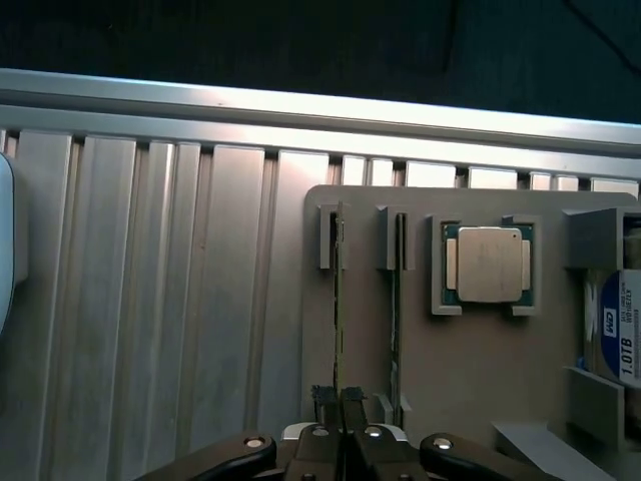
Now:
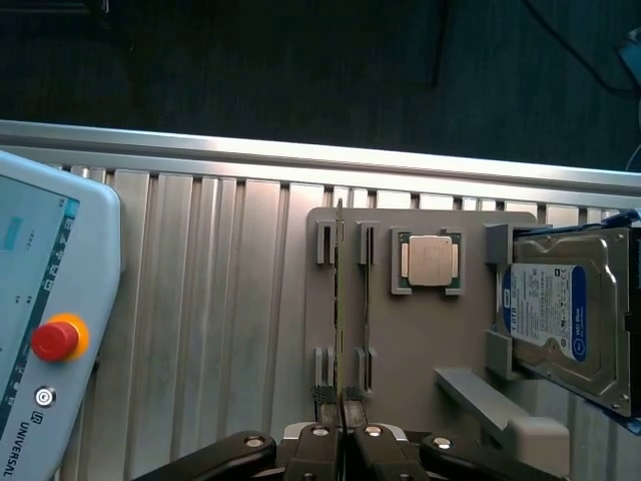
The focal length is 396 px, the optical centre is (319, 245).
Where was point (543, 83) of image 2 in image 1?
[565, 66]
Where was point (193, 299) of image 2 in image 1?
[136, 320]
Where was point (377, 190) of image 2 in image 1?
[406, 161]
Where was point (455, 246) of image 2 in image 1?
[526, 242]
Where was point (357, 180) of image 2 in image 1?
[376, 147]
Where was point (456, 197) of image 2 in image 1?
[521, 172]
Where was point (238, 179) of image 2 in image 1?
[203, 145]
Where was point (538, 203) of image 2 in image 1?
[638, 182]
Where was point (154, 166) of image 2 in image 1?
[78, 125]
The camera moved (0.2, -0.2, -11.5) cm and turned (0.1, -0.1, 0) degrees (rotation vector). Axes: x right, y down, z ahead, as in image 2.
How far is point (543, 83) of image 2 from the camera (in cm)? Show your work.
Same point in image 1: (565, 66)
Lens distortion: small
Without the rotation = (565, 66) rotated by (-0.1, 0.1, 0) degrees = (566, 67)
Shift in x = 566 − 543 = 23 px
Pixels from centre = 566 − 319 = 247 px
Depth = (focal length × move right − pixels from centre × move ahead) ÷ shift = (396 × 0.2 − 247 × (-11.5)) ÷ 23 = (79.2 − (-2840.5)) ÷ 23 = 2919.7 ÷ 23 = 126.9 cm
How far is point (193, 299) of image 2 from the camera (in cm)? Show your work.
Same point in image 1: (136, 320)
Lens distortion: small
Without the rotation = (136, 320) rotated by (-0.1, 0.1, 0) degrees = (137, 321)
Shift in x = 137 − 193 = -56 px
Pixels from centre = 137 − 319 = -182 px
Depth = (focal length × move right − pixels from centre × move ahead) ÷ shift = (396 × 0.2 − (-182) × (-11.5)) ÷ (-56) = (79.2 − 2093) ÷ (-56) = -2013.8 ÷ (-56) = 36.0 cm
